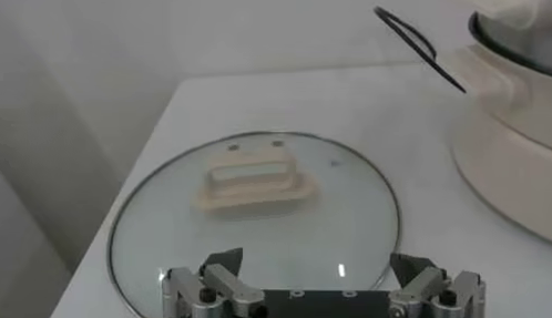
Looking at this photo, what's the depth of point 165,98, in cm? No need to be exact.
67 cm
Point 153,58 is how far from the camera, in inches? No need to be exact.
25 in
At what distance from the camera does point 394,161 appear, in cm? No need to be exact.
42 cm
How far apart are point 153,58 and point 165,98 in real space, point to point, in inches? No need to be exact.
3 in
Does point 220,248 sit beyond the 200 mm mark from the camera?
Yes
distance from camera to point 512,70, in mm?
274 mm
